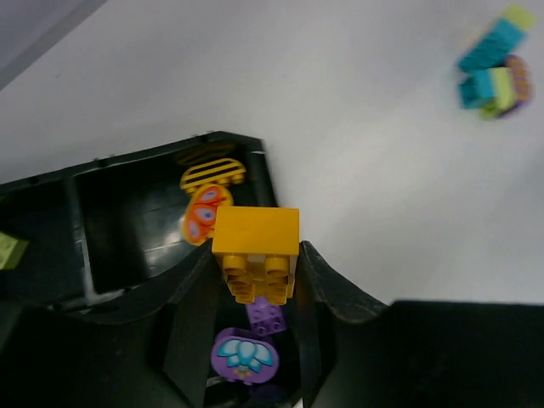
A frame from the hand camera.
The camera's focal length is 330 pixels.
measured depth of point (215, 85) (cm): 38.1
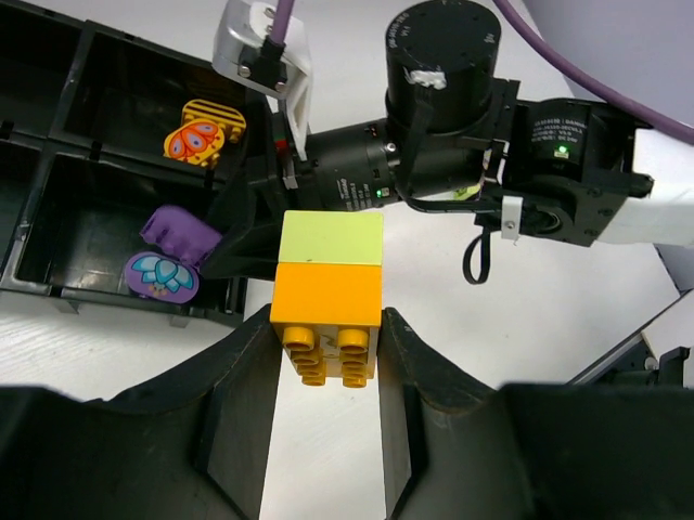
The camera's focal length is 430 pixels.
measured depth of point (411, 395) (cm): 7.2
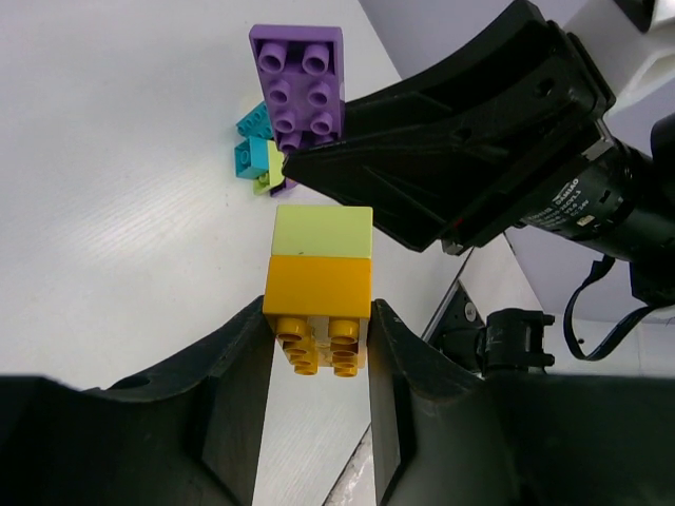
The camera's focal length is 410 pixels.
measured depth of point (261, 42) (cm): 14.6
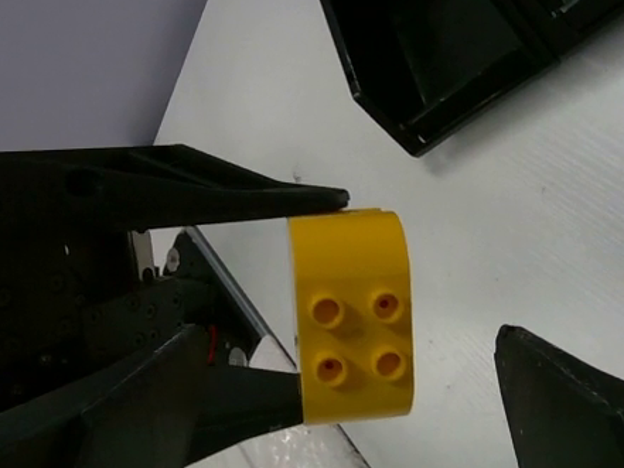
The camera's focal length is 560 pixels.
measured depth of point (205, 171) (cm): 20.4
